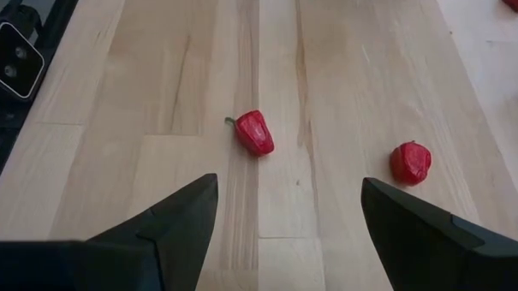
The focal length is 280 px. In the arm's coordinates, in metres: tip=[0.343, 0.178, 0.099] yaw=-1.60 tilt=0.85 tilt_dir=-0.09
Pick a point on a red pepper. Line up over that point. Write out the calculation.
Red pepper: pixel (251, 127)
Spot straight below the gripper: (271, 232)
Offset right in the image ≈ -0.017 m
Offset up in the image ≈ 0.075 m
Image right, in the arm's axes = (cos(yaw), sin(yaw)) = (cos(-1.60), sin(-1.60)) = (-0.029, -1.000)
Image up, in the arm's axes = (-sin(yaw), cos(yaw)) = (1.000, -0.029)
Move = offset right × image right + offset up × image up = -0.017 × (-0.029, -1.000) + 0.075 × (1.000, -0.029) = (0.075, 0.015) m
New position = tip + move = (0.343, 0.178) + (0.075, 0.015) = (0.418, 0.193) m
Length of the move = √(0.075² + 0.015²) = 0.076 m
Lined up before moving (within 0.02 m)? 0.076 ≥ 0.02, so no
